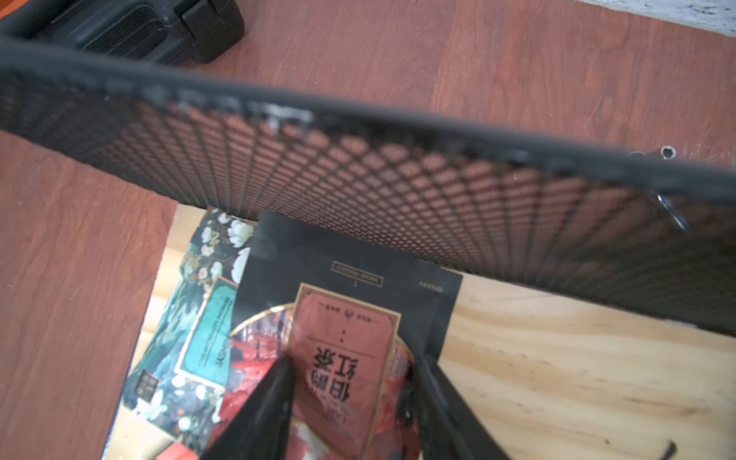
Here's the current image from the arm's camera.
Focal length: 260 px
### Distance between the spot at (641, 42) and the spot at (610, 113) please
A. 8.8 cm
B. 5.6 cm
A

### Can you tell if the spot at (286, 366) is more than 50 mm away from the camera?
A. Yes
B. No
A

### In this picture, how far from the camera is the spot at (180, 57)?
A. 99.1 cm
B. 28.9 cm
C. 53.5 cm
B

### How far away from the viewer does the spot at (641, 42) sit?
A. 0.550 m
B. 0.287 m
B

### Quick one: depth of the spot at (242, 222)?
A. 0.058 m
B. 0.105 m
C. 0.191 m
B

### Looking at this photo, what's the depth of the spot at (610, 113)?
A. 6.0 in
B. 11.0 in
B

